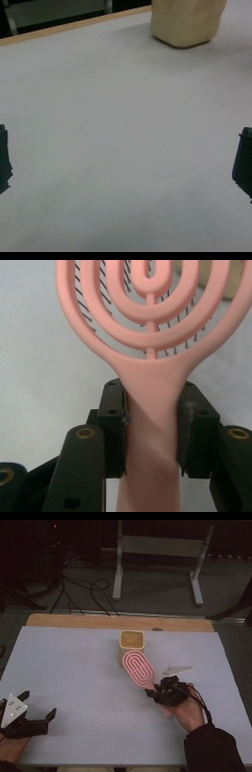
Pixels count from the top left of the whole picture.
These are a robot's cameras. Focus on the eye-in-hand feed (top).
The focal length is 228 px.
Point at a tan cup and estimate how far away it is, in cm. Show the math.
Pixel: (186, 17)
Edge pixels: (150, 24), (218, 24)
Size in pixels = 218 - 150 = 68 px
True size ≈ 9.7 cm
Distance from the camera = focal length × true size / size in pixels = 228 × 9.7 / 68 = 32.5 cm
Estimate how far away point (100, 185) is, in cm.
16.8
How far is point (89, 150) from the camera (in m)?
0.195
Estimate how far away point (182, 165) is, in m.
0.179
